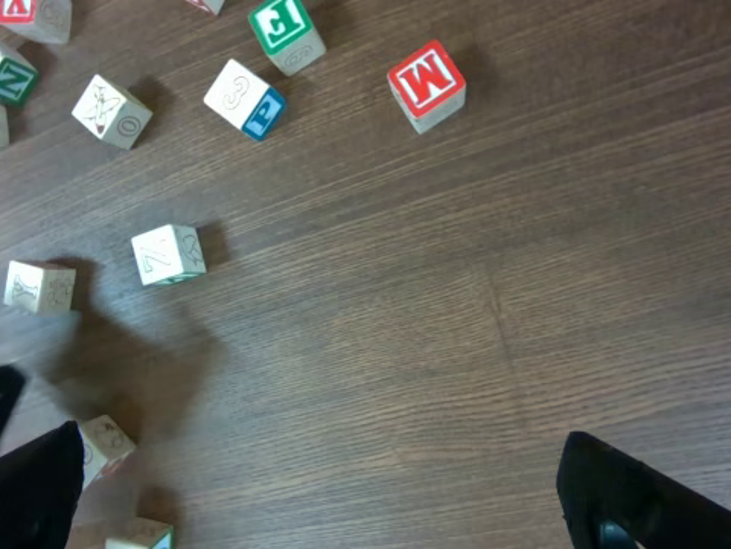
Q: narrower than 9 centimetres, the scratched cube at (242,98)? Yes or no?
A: yes
